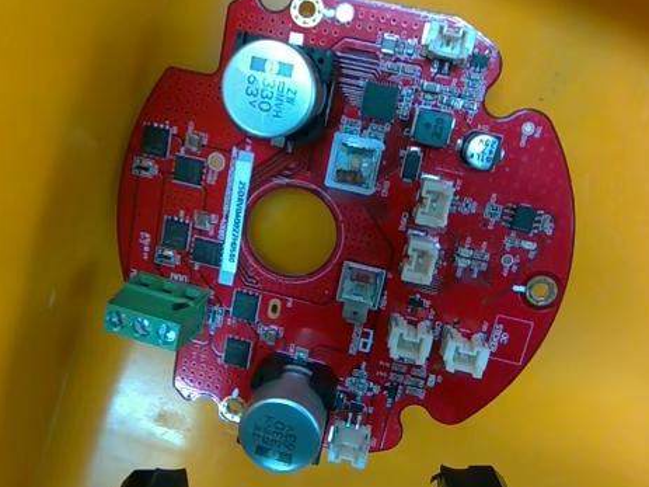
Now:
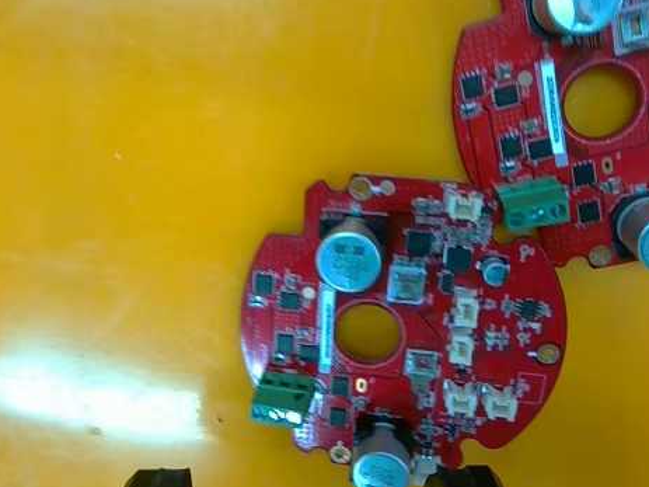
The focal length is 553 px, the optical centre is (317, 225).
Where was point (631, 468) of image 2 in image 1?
out of view
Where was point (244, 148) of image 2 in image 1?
[588, 420]
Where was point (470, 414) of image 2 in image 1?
moved
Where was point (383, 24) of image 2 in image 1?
out of view
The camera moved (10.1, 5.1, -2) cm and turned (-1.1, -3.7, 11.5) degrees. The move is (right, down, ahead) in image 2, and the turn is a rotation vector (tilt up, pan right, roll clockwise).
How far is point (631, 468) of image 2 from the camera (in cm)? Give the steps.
Same point in image 1: out of view, so can't triangulate
Depth ~ 18.0 cm
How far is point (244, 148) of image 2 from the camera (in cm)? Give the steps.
Same point in image 1: (588, 420)
Lens distortion: small
Corrected for the turn = (588, 420) rotated by (1.1, 3.7, -11.5) degrees = (666, 352)
Shift in x = 666 - 244 = 422 px
Pixels from centre = 666 - 317 = 349 px
Depth = (focal length * move right - pixels from centre * move ahead) / shift = (553 * 10.1 - 349 * (-2)) / 422 = (5585.3 - (-698)) / 422 = 6283.3 / 422 = 14.9 cm
